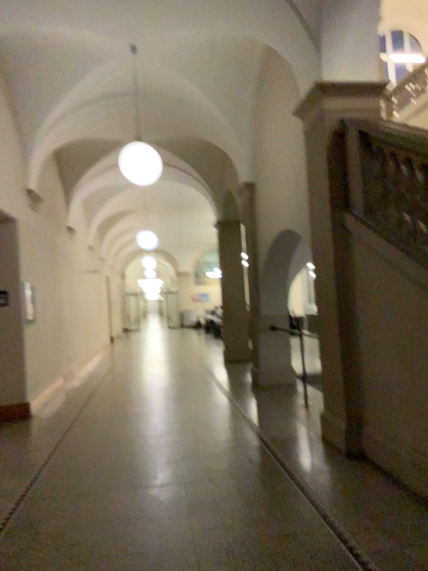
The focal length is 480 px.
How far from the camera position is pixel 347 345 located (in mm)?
4250

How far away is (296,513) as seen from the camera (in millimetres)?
3145

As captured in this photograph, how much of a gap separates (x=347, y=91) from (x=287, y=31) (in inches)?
36.9

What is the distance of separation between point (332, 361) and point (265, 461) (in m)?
1.06

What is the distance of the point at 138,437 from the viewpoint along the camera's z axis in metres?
5.00

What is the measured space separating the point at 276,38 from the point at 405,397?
357 centimetres

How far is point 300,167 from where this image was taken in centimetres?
499

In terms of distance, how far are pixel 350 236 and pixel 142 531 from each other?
2820 millimetres

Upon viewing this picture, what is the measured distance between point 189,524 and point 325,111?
3.66 metres

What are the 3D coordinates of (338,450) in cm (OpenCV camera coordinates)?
(114, 156, 435)

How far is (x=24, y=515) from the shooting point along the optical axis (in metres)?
3.33

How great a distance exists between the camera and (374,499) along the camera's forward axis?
330 cm

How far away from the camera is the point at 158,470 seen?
406cm

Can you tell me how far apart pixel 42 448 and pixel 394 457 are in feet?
10.8

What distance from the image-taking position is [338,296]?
14.2 feet

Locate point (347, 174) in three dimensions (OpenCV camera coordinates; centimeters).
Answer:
(119, -93, 423)

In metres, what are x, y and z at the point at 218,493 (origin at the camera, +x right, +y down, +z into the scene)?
(0.04, 1.58, 3.54)

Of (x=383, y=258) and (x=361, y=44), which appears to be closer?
(x=383, y=258)

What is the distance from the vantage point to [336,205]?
172 inches
